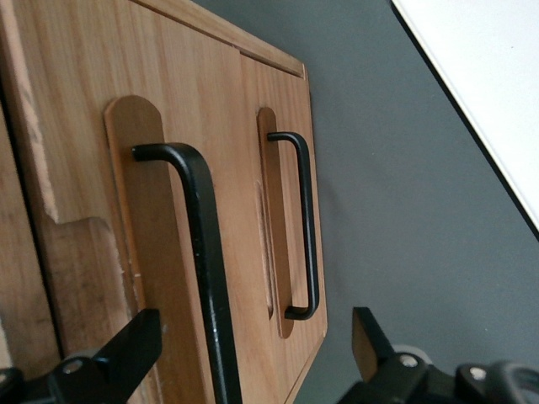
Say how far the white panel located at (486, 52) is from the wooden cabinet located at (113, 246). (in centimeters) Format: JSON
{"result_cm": 35.2}
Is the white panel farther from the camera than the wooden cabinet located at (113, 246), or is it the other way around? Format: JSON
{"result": "white panel"}
